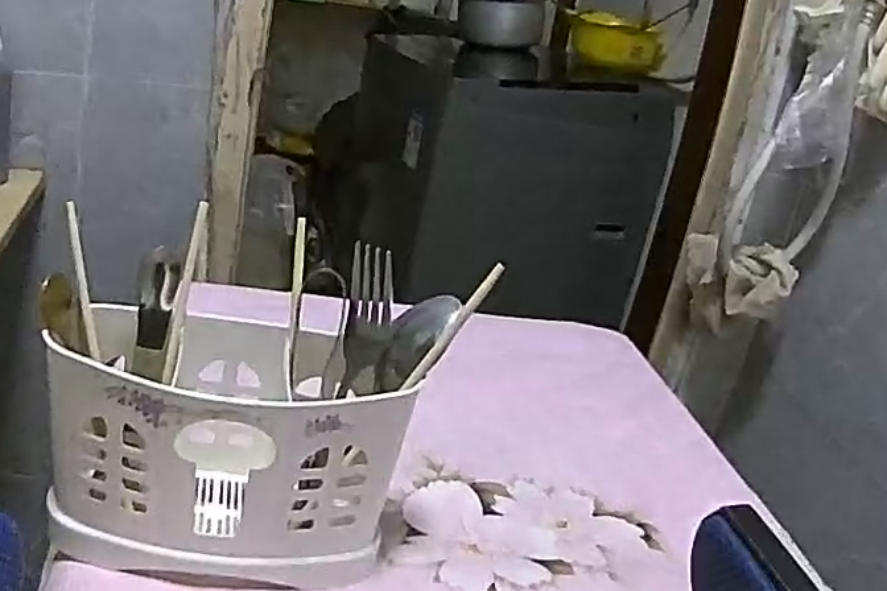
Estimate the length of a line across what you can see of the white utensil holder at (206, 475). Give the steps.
Physical size: about 17.3 cm
Edges: (51, 429), (394, 466)
Apparent size = sqrt((394 - 51)^2 + (466 - 429)^2) = 345 px
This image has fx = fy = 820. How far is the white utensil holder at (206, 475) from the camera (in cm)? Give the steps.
Depth = focal length * physical size / apparent size = 820 * 17.3 / 345 = 41.1 cm
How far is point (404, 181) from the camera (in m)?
1.514
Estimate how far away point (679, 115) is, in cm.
147.9
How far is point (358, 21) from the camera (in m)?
2.167
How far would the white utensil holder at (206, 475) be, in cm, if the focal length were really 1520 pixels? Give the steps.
Depth = focal length * physical size / apparent size = 1520 * 17.3 / 345 = 76.2 cm
